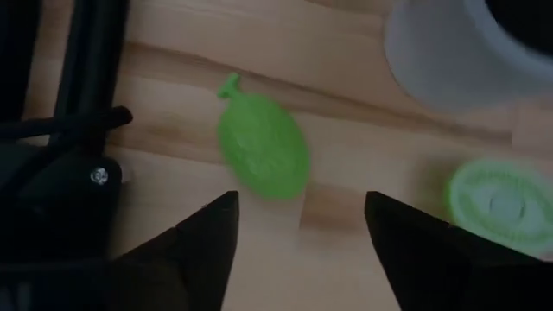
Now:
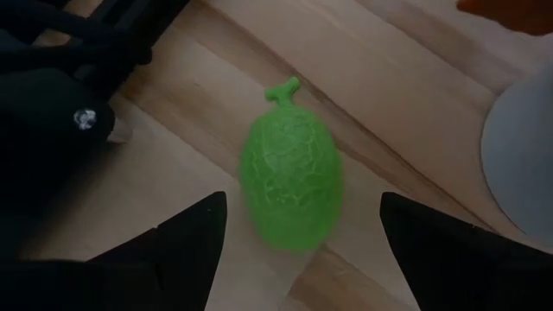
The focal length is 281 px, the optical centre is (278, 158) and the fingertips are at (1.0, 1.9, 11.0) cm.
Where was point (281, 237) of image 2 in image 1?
[275, 190]
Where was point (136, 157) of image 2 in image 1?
[146, 185]
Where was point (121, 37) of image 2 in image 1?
[94, 117]
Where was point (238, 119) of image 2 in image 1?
[209, 123]
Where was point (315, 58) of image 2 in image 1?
[241, 50]
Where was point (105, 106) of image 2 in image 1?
[107, 160]
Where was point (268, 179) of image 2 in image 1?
[248, 158]
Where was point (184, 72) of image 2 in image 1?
[150, 108]
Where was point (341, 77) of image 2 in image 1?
[267, 56]
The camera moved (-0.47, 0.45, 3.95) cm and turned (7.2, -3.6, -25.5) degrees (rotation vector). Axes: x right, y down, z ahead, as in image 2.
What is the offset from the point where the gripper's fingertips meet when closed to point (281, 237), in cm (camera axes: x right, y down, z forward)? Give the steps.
In image 1: (275, 190)
Lens distortion: small
With the camera's turn undone = (275, 190) rotated by (-7.2, 3.6, 25.5) degrees = (271, 225)
Shift in y = 225 - 237 = -12 px
Pixels from centre = 225 - 158 = 67 px
Depth = (focal length * move down - pixels from centre * move ahead) / shift = (281 * 0.45 - 67 * 3.95) / (-12) = (126.45 - 264.65) / (-12) = -138.2 / (-12) = 11.5 cm
Right of the camera = (x - centre x) * depth / focal length = (281 - 278) * 11.5 / 281 = 0.1 cm
Down from the camera = (y - centre y) * depth / focal length = (237 - 158) * 11.5 / 281 = 3.2 cm
From the fingertips = (right, down, depth) - fingertips = (0.1, 3.2, 11.5) - (1.0, 1.9, 11.0) = (-0.9, 1.3, 0.5) cm
Is that point where the fingertips would close? maybe
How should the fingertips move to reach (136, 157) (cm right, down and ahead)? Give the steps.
In image 1: (146, 185)
Lens distortion: small
With the camera's turn undone = (146, 185) rotated by (-7.2, 3.6, 25.5) degrees = (159, 164)
Shift in x = 159 - 136 = 23 px
Pixels from centre = 159 - 278 = -119 px
Depth = (focal length * move right - pixels from centre * move ahead) / shift = (281 * (-0.47) - (-119) * 3.95) / 23 = (-132.07 - (-470.05)) / 23 = 337.98 / 23 = 14.7 cm
Right of the camera = (x - centre x) * depth / focal length = (136 - 278) * 14.7 / 281 = -7.4 cm
Down from the camera = (y - centre y) * depth / focal length = (157 - 158) * 14.7 / 281 = -0.1 cm
From the fingertips = (right, down, depth) - fingertips = (-7.4, -0.1, 14.7) - (1.0, 1.9, 11.0) = (-8.4, -2.0, 3.7) cm
Is that point where the fingertips would close? no
